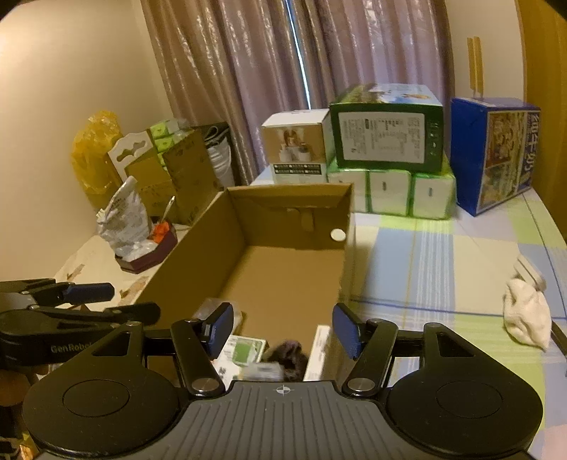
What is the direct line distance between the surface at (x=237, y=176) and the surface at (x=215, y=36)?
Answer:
984 millimetres
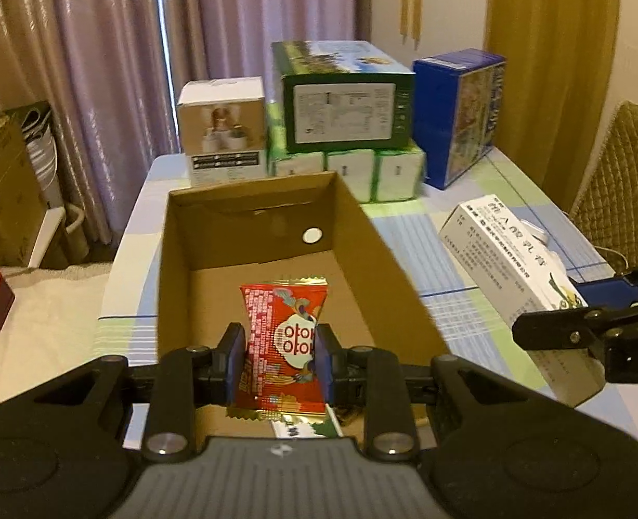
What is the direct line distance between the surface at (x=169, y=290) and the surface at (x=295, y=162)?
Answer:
314 millimetres
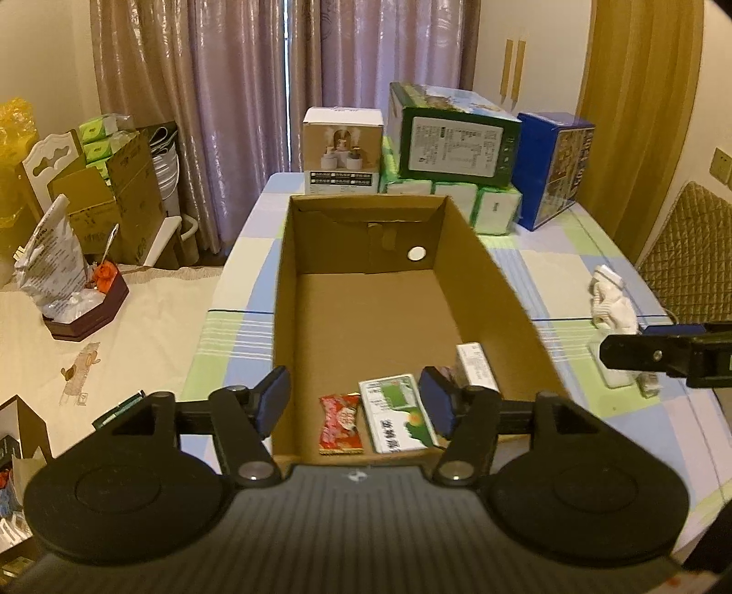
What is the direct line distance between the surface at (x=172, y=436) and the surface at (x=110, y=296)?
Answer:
948 millimetres
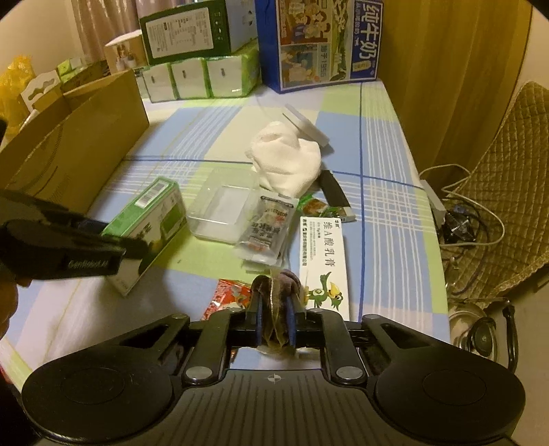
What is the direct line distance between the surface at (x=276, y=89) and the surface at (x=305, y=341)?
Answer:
524 millimetres
